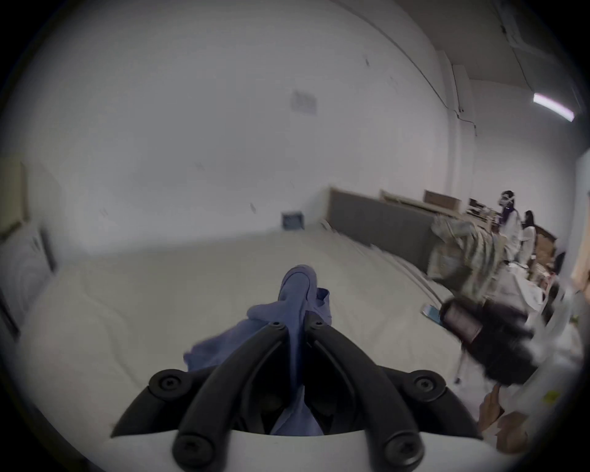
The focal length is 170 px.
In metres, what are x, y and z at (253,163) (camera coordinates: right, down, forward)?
(-0.259, -0.449, 1.004)

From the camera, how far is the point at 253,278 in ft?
2.100

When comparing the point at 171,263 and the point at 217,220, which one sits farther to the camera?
the point at 217,220

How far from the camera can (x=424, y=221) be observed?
678 millimetres

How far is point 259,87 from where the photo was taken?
0.822 meters

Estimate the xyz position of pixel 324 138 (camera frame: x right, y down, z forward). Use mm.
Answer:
(218, -743, 1183)

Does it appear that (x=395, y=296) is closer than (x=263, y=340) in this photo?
No

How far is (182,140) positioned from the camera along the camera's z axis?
2.424 feet

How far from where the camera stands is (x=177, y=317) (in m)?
0.396

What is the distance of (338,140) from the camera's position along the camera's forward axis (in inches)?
49.29

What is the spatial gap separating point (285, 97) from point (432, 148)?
2.923 metres

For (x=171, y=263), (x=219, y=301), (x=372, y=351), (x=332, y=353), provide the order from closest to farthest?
1. (x=332, y=353)
2. (x=372, y=351)
3. (x=219, y=301)
4. (x=171, y=263)

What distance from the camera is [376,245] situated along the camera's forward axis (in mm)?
945

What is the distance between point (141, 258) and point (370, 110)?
2099 mm

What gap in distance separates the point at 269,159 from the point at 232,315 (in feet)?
3.047

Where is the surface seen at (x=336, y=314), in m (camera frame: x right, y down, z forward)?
(0.128, 0.242, 0.500)

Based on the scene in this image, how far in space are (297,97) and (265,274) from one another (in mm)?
1156

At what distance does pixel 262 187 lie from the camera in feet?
3.578

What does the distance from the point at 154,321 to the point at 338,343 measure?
0.542 meters

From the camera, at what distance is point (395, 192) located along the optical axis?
1905 mm

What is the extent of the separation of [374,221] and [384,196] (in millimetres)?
1015

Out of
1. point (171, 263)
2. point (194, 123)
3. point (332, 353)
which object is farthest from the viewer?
point (194, 123)

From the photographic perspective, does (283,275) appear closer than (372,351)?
No
